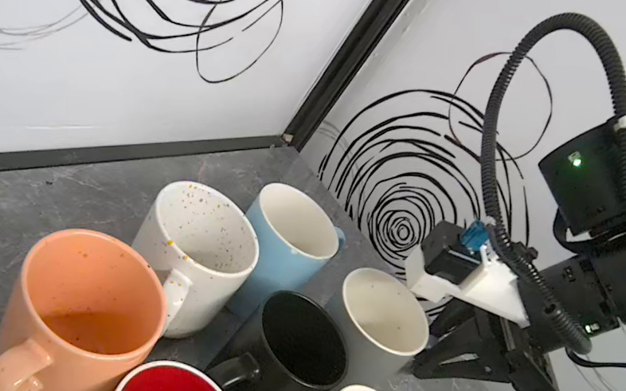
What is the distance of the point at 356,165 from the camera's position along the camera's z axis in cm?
82.6

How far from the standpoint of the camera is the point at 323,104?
823 millimetres

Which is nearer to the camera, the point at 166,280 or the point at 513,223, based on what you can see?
the point at 166,280

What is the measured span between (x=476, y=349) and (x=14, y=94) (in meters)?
0.437

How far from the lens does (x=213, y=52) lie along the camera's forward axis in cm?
61.2

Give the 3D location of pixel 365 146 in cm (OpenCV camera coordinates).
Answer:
(6.9, -5.9, 81.7)

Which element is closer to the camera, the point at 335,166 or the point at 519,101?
the point at 519,101

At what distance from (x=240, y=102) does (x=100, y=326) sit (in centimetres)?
41.6

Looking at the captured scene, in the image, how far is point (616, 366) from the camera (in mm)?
664

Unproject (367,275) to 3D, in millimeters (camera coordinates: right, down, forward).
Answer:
(45, 68, 475)

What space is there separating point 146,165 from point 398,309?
0.974ft

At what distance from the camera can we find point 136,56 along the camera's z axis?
53.7 cm

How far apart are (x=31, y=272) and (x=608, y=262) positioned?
380 millimetres

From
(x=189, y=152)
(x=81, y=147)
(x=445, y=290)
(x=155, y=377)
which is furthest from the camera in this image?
(x=189, y=152)

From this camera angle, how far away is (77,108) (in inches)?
20.48

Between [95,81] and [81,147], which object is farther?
[81,147]

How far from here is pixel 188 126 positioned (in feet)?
2.174

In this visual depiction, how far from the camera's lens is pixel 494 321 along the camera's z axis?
43.0 cm

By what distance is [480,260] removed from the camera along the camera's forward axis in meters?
0.394

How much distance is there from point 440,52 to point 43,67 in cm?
49.1

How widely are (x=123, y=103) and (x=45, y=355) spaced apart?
0.348 meters

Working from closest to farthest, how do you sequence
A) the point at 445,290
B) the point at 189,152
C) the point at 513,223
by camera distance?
the point at 445,290 < the point at 189,152 < the point at 513,223

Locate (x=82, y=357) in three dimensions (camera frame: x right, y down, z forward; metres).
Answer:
(-0.124, 0.080, 0.263)
